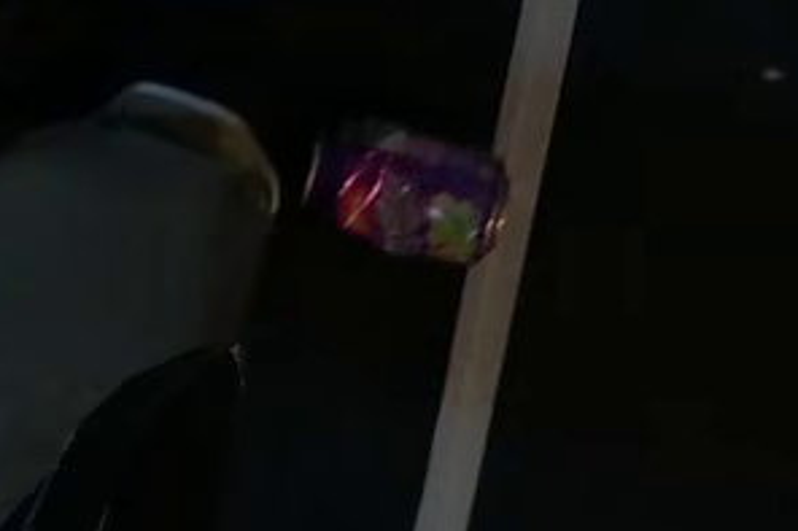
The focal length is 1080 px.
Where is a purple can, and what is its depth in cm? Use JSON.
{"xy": [408, 192], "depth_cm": 56.2}
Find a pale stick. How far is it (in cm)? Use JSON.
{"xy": [467, 435], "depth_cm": 63.9}
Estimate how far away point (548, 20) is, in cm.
60.4
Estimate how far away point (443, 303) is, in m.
0.628
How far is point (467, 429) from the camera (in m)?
0.639
